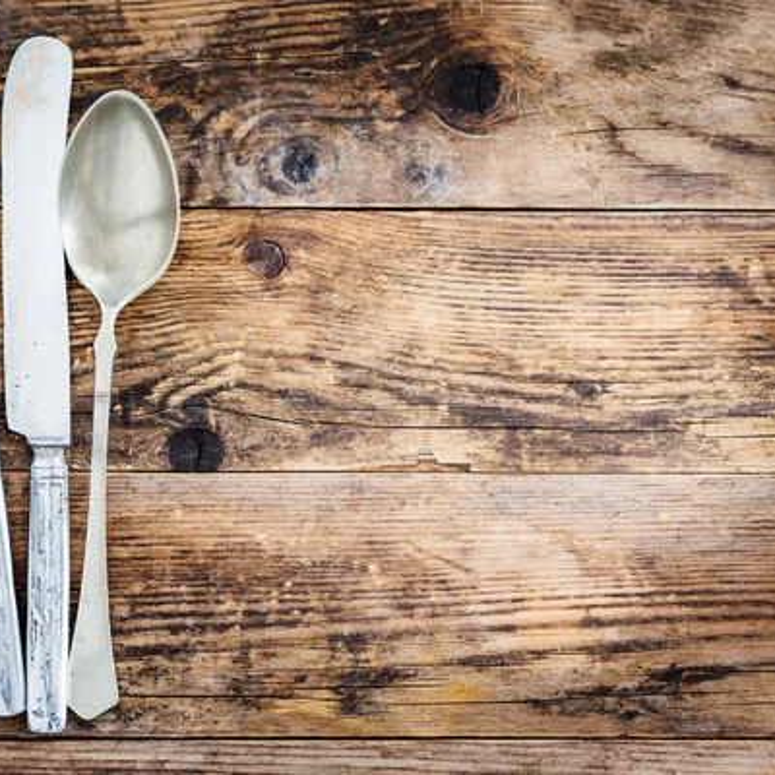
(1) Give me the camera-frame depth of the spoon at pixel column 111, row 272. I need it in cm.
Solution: 61
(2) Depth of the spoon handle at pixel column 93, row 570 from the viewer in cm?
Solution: 61
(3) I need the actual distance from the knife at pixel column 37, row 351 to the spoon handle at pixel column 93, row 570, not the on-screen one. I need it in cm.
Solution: 8
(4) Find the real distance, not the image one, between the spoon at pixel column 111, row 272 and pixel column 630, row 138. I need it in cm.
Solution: 19
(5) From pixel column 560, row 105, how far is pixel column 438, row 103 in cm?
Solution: 4
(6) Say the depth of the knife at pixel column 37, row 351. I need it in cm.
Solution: 61
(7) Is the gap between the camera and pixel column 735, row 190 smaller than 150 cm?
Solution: Yes
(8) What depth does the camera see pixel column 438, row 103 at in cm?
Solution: 62
